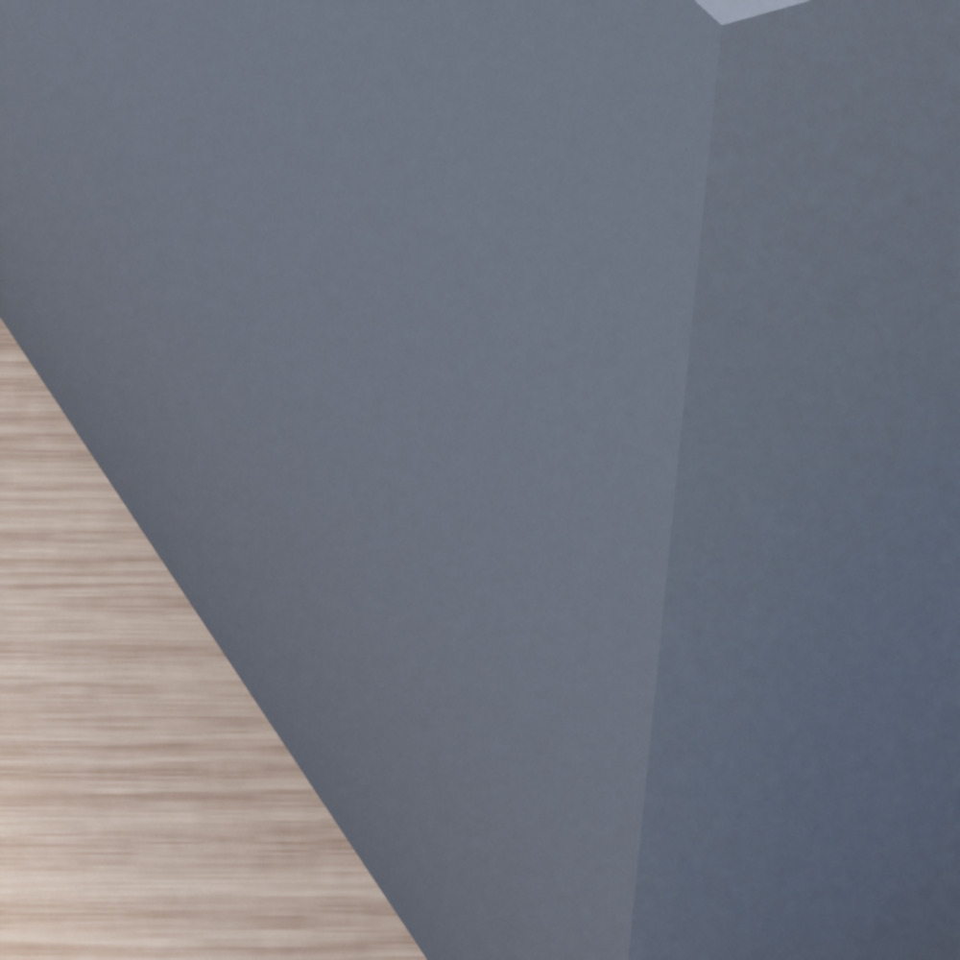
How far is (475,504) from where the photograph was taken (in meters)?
0.40

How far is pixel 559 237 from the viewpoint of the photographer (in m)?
0.35

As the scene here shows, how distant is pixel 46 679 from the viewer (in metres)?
0.53

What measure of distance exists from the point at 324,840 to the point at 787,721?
5.52 inches

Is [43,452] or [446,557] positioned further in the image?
[43,452]

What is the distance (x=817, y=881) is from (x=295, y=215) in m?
0.13

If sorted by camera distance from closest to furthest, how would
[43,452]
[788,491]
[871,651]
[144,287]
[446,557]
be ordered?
[788,491] → [871,651] → [446,557] → [144,287] → [43,452]

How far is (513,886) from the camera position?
0.43m

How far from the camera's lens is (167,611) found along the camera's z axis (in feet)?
1.79

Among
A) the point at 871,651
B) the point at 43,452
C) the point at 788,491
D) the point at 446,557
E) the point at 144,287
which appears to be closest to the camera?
the point at 788,491

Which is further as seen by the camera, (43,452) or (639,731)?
(43,452)

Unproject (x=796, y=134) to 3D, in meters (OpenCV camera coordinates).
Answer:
(0.035, -0.038, 0.314)

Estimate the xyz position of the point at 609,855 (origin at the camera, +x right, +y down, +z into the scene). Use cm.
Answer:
(1.8, 5.3, 39.5)

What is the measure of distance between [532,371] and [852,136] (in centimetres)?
6.6

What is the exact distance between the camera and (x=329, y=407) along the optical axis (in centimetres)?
44.2

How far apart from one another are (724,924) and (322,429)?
0.336 ft

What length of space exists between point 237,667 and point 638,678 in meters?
0.18

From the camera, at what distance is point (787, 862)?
406mm

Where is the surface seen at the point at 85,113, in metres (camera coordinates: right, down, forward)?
(-0.071, -0.066, 0.510)

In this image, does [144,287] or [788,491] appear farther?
[144,287]

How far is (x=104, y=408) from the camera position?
0.56m

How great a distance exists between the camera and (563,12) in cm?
33.0
